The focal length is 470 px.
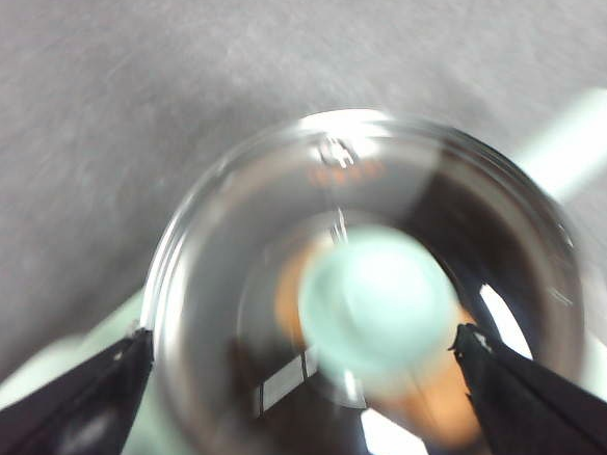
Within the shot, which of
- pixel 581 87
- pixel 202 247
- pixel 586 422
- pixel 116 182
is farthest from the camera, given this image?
pixel 581 87

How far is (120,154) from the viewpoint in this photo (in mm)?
338

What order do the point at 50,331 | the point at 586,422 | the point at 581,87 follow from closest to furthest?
the point at 586,422 → the point at 50,331 → the point at 581,87

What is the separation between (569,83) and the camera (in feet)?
1.163

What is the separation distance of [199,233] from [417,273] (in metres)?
0.083

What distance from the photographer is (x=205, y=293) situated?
0.185m

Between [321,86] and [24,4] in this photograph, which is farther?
[24,4]

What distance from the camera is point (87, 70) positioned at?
357mm

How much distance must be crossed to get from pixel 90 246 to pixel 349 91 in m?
0.213

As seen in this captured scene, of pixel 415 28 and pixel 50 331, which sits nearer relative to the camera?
pixel 50 331

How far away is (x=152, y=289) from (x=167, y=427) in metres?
0.047

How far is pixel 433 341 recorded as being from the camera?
142 mm

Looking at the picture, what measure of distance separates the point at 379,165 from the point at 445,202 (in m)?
0.033

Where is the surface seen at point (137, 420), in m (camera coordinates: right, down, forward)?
(-0.061, 0.072, 0.176)

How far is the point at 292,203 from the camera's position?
205mm

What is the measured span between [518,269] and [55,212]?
0.292m

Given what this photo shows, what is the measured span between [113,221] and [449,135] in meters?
0.234

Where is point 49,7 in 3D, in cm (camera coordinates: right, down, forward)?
(-20.0, -17.3, 37.4)

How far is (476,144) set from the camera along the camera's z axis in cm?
18.9

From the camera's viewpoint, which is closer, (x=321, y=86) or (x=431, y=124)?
(x=431, y=124)

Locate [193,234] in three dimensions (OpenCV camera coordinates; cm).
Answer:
(-4.1, 0.3, 17.7)

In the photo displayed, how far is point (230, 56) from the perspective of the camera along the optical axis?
1.179ft

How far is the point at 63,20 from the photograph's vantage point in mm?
370
